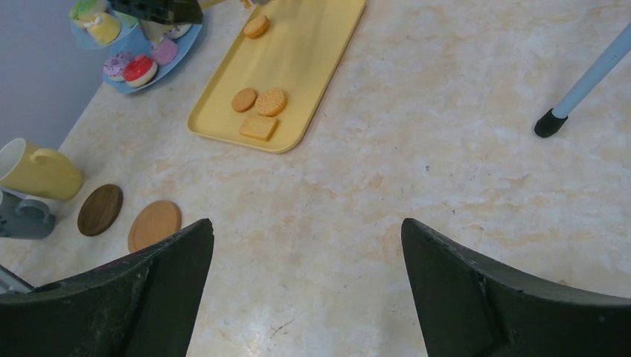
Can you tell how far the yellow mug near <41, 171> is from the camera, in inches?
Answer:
20.2
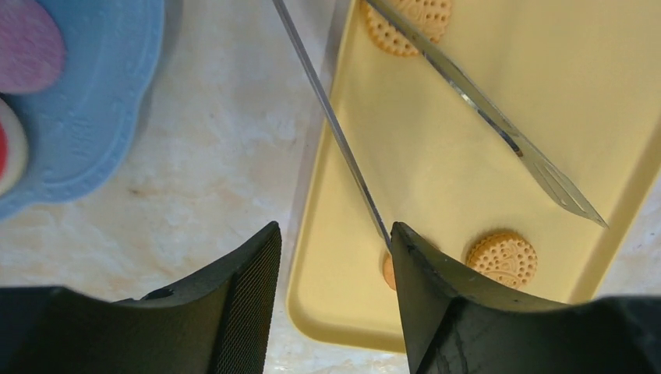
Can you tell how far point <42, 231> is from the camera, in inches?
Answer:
8.7
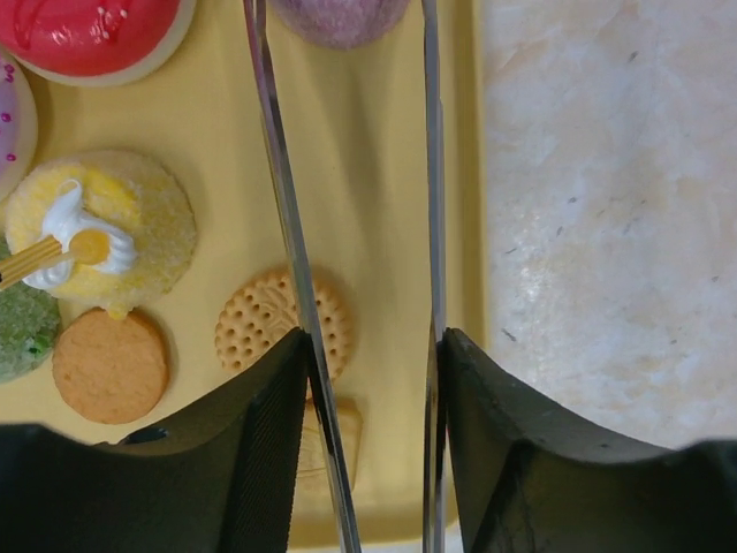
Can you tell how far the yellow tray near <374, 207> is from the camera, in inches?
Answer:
7.1
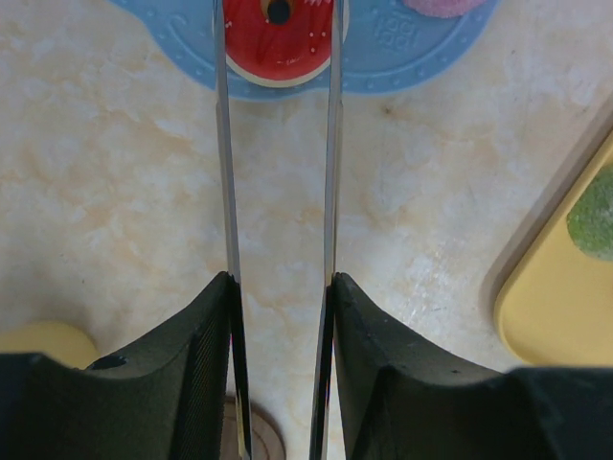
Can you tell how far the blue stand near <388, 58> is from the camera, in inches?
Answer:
8.2
